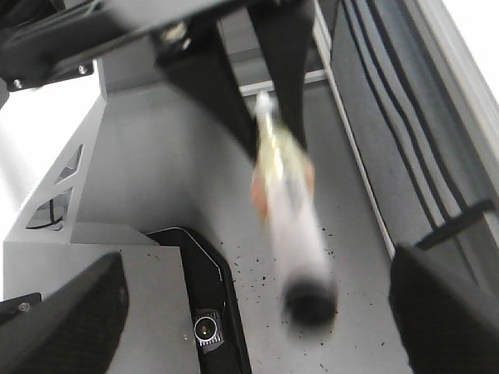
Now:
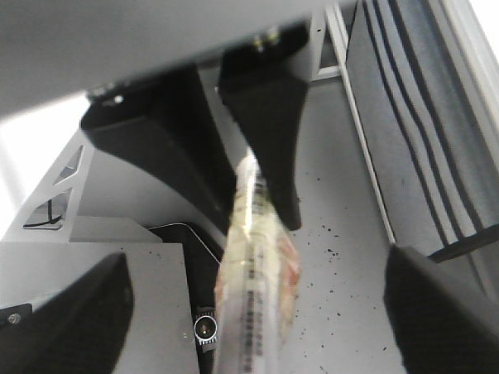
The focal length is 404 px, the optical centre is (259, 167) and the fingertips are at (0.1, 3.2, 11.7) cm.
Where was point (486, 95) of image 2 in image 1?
[458, 77]
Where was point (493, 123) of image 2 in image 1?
[468, 104]
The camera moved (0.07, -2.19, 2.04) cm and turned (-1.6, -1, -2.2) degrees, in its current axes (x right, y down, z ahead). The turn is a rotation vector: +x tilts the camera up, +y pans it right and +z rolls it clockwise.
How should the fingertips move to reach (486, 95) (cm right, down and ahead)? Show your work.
Same point in image 1: (458, 77)
Lens distortion: small
With the camera's turn undone = (458, 77) rotated by (1.6, 1, 2.2) degrees = (472, 72)
Shift in y = 72 - 95 = -23 px
Pixels from centre = 72 - 167 = -95 px
Depth = (focal length · move down - pixels from centre · move ahead) / shift = (404 · (-2.19) - (-95) · 2.04) / (-23) = (-884.76 - (-193.8)) / (-23) = -690.96 / (-23) = 30.0 cm
Right of the camera ≈ 16.6 cm
Down from the camera ≈ -5.3 cm
From the fingertips = (right, down, depth) - fingertips = (16.6, -5.3, 30.0) - (0.1, 3.2, 11.7) = (16.5, -8.5, 18.3) cm
Between the fingers? no
